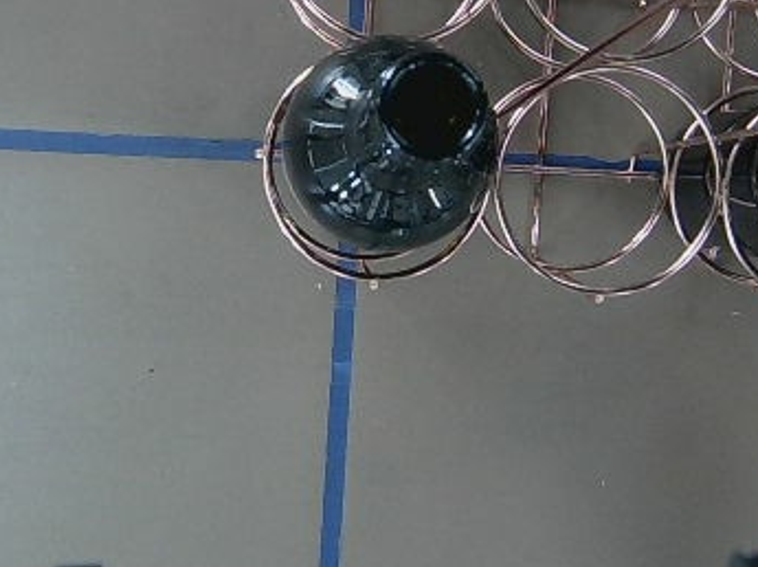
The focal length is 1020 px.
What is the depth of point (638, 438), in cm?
50.5
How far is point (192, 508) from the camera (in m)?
0.501
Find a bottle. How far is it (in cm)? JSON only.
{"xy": [389, 119], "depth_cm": 23.5}
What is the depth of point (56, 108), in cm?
48.3
